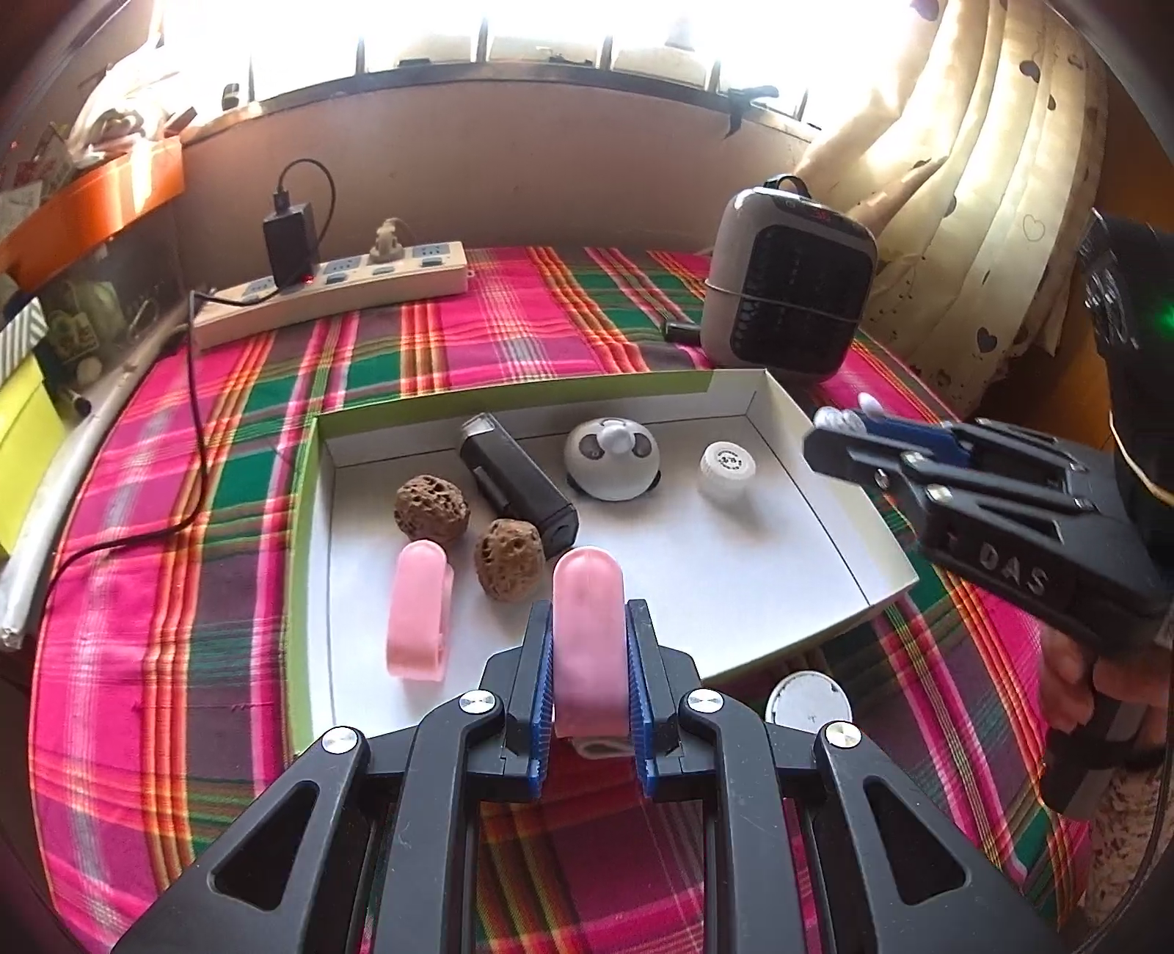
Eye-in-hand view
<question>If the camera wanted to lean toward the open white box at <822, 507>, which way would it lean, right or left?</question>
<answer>Right</answer>
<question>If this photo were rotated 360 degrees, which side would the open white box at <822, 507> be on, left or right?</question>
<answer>Right</answer>
